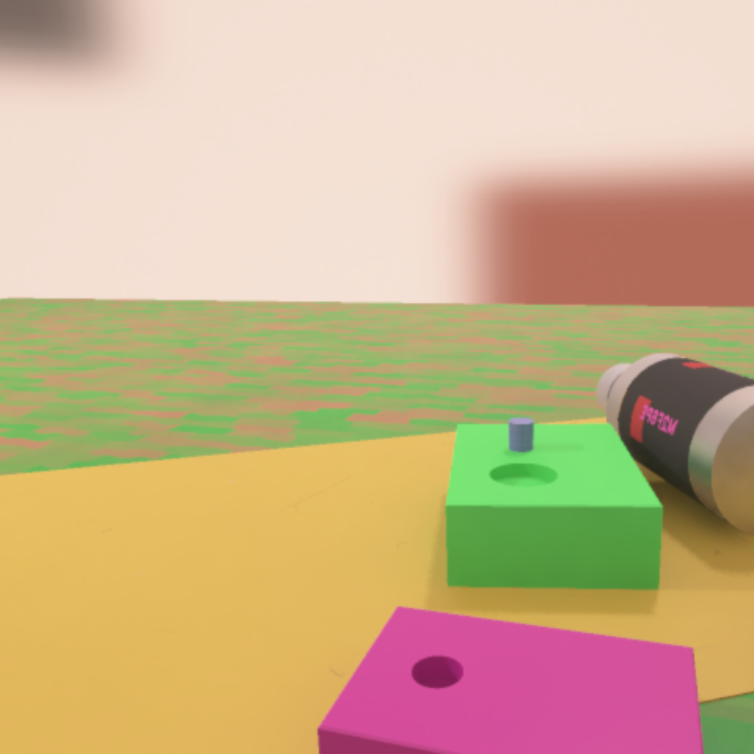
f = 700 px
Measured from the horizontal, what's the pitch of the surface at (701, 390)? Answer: Approximately 31°
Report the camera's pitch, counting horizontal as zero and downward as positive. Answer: Approximately 12°
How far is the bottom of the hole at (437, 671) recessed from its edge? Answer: Approximately 0.6 cm
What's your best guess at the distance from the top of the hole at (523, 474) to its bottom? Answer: Approximately 0.5 cm
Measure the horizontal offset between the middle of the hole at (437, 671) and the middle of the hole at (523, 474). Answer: Approximately 10.0 cm
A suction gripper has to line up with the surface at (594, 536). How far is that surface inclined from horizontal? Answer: Approximately 90°
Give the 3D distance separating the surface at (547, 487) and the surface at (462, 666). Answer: Approximately 8.7 cm
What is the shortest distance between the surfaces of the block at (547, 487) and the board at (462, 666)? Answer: Approximately 4.2 cm
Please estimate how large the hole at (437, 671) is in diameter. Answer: Approximately 1.2 cm
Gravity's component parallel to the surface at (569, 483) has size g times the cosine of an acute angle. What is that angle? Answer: Approximately 90°
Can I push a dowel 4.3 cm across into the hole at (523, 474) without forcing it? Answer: No
